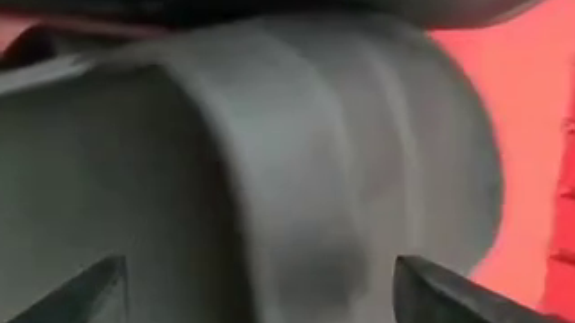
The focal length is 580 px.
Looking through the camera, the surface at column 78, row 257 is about 17.3 centimetres away.
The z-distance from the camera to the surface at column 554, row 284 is 30.5 centimetres.
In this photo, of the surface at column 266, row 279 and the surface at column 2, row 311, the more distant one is the surface at column 2, row 311.
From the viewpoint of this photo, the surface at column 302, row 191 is 11.3 centimetres away.
